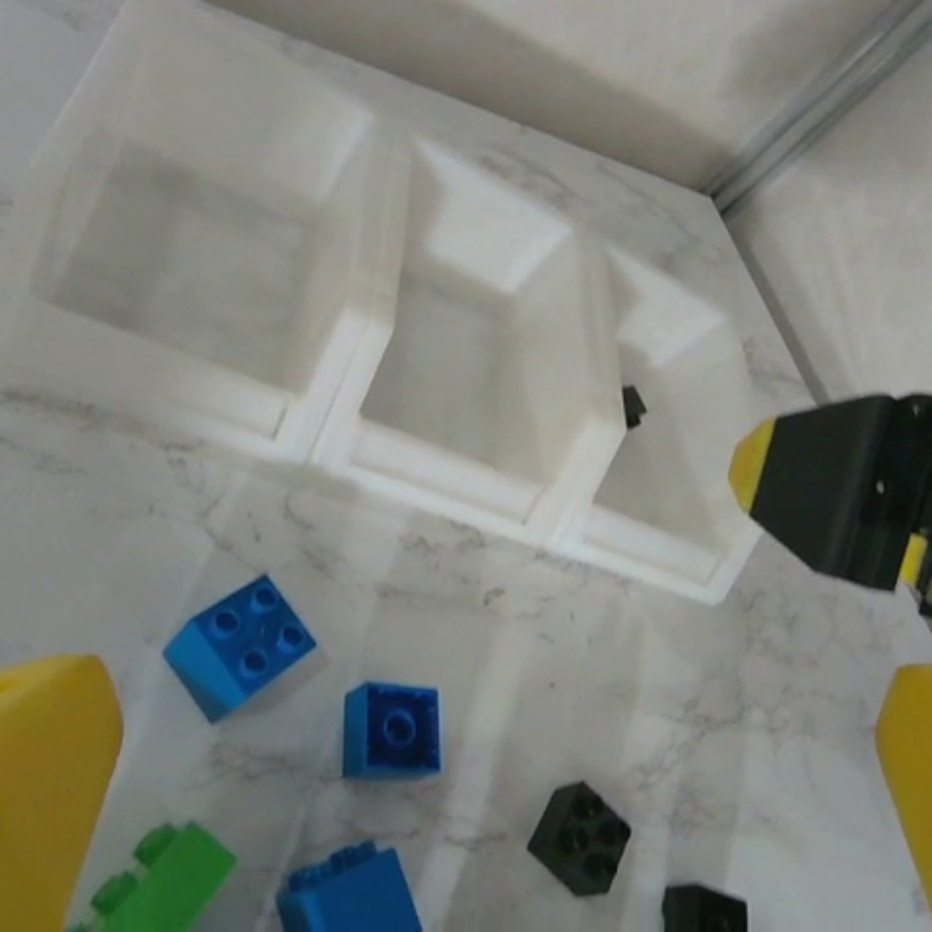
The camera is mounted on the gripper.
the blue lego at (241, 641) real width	1.2 inches
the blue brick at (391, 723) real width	1.4 inches
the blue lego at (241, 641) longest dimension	1.8 inches
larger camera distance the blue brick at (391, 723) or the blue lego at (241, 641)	The blue brick
